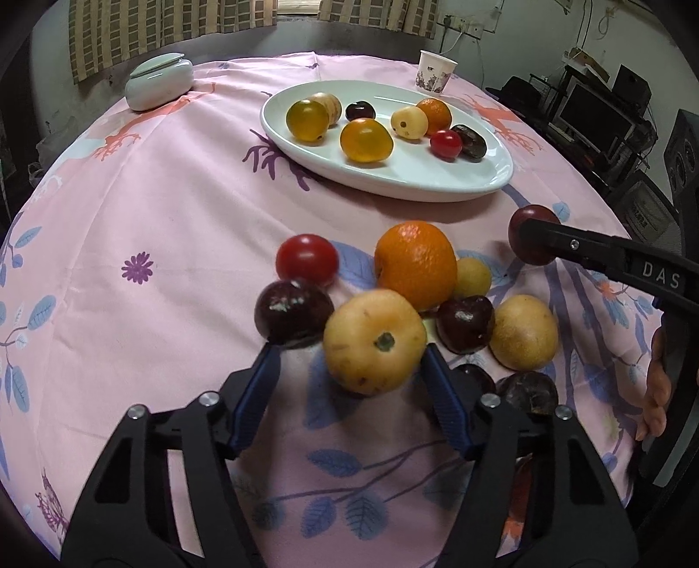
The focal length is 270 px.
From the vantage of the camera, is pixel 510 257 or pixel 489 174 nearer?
pixel 510 257

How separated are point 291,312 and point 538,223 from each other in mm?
144

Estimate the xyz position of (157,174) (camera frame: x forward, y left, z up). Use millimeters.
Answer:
(189, 179, 95)

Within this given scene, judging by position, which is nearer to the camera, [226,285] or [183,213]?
[226,285]

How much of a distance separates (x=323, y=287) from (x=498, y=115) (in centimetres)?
49.4

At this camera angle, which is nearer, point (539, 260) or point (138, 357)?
point (138, 357)

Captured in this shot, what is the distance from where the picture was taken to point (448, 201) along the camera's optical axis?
0.586ft

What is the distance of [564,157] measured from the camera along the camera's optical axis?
2.454 ft

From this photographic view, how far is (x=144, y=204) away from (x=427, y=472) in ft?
0.862

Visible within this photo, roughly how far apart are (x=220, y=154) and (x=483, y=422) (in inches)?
10.59

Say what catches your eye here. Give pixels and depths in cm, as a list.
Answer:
- tan fruit [524,336]: 11.4 cm
- dark plum [292,313]: 10.9 cm
- red tomato [307,260]: 12.7 cm
- small yellow fruit [474,277]: 13.9 cm

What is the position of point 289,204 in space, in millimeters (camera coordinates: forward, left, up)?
(179, 42, 51)

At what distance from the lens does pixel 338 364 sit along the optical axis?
0.325ft

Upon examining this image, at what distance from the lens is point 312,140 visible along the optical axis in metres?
0.216

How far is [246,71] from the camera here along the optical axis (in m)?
0.381

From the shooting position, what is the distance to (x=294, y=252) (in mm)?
129

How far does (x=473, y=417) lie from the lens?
0.226ft

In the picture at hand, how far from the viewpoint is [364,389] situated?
0.328 feet
